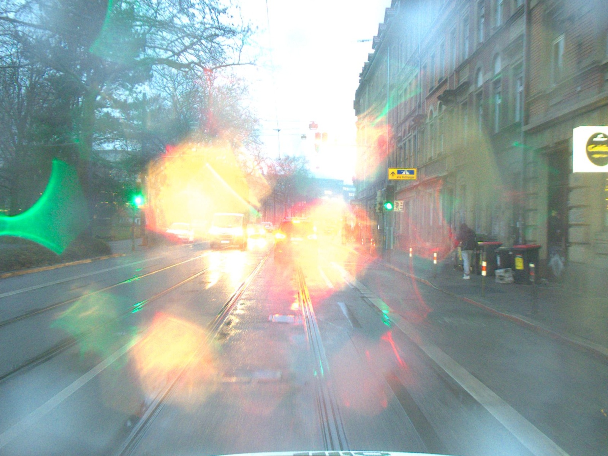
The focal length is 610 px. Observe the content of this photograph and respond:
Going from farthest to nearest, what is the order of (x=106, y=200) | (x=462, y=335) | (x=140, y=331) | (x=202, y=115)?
(x=106, y=200)
(x=202, y=115)
(x=462, y=335)
(x=140, y=331)

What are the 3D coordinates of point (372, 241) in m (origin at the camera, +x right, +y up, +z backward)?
(4.01, -0.73, -35.57)

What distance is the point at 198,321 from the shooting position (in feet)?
31.7

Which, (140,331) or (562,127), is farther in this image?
(562,127)

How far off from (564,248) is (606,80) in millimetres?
4707

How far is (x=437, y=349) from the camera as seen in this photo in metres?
7.99

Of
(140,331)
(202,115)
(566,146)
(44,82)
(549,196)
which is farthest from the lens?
(202,115)

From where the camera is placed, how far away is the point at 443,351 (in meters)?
7.83

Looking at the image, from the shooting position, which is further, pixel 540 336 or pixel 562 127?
pixel 562 127

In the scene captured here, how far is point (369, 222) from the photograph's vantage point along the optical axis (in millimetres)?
28846

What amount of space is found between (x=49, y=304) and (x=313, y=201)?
1857cm

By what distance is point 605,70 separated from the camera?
45.8 ft

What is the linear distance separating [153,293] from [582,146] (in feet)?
31.1

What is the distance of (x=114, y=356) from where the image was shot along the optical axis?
22.3 ft

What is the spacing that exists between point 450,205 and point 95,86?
15838 millimetres

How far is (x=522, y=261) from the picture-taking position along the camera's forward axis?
16961 millimetres

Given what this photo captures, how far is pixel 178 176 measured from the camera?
151 ft

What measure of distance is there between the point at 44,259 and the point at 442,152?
17.7 metres

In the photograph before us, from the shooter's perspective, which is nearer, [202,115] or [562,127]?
[562,127]

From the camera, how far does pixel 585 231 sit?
47.8 feet

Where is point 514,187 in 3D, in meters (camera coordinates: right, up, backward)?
(6.77, 1.25, -19.69)

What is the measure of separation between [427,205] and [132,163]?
25.7 meters

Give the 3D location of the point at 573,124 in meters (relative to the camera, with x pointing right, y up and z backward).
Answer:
(6.72, 2.45, -15.18)
